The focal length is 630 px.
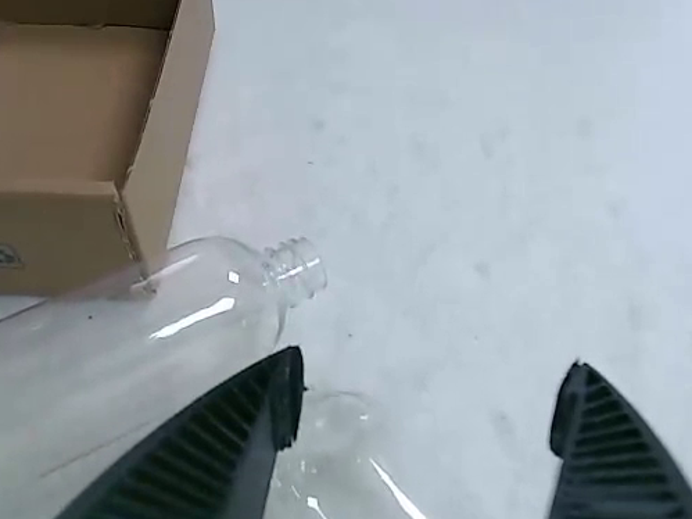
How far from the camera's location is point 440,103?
0.875ft

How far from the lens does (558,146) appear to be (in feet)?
0.845

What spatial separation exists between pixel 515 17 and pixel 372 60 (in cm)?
7.8

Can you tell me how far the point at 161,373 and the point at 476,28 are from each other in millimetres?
213

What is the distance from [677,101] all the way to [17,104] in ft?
0.906

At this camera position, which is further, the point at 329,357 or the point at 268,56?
the point at 268,56

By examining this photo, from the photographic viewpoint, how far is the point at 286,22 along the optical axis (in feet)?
0.954

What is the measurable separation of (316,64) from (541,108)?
98mm

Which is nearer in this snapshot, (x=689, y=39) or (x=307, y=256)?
(x=307, y=256)

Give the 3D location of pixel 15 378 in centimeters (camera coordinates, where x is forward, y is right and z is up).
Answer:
(18.7, -10.0, -3.6)

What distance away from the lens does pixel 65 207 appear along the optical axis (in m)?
0.166

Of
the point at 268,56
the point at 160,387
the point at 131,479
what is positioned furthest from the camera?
the point at 268,56

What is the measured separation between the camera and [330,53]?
280mm

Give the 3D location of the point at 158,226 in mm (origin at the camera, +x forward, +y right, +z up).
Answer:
(203, -61, 11)

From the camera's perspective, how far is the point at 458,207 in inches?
9.31

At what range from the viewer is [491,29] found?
0.297 m

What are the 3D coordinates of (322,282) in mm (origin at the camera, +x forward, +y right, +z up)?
(213, -8, -8)

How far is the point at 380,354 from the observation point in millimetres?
201

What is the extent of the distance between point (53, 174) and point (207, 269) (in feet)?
0.247

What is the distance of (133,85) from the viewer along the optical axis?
10.19 inches

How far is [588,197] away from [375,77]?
102 mm

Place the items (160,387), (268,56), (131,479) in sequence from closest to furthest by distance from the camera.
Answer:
(131,479) → (160,387) → (268,56)
